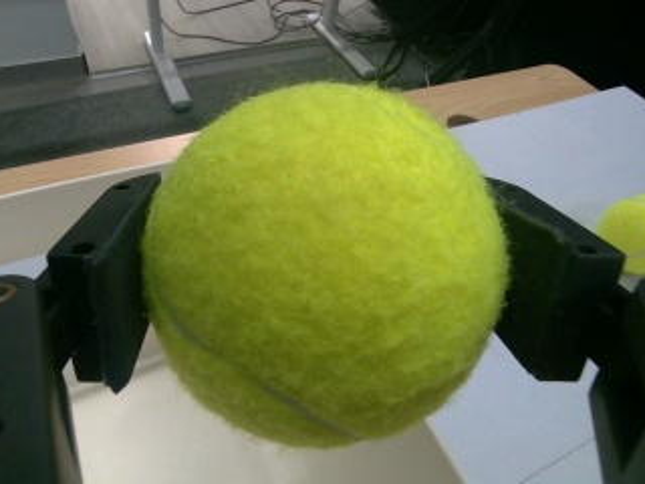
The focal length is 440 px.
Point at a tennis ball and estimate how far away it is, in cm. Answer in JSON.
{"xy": [325, 267], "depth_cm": 5.0}
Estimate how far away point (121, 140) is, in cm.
144.9
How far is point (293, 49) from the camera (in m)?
1.97
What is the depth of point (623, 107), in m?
0.56
